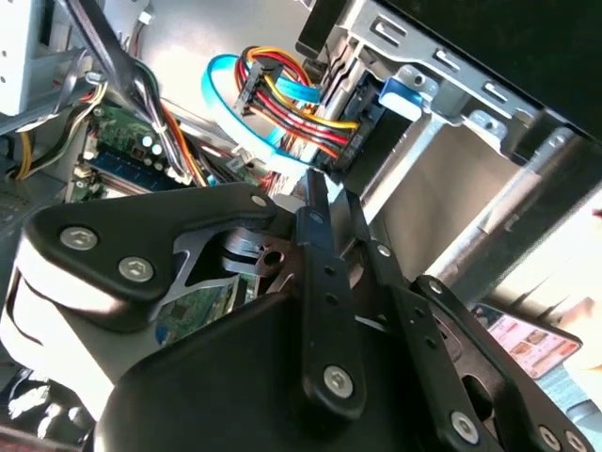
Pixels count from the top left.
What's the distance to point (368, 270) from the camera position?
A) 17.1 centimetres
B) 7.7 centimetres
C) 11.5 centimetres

C

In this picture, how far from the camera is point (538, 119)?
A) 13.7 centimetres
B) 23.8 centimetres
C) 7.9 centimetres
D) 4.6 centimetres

A

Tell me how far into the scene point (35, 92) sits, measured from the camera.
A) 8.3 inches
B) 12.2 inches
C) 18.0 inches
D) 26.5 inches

A

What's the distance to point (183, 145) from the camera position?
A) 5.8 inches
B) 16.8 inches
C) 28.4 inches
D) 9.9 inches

D

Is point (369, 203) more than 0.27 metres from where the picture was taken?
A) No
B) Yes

A

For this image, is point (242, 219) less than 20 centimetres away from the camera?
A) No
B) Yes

B

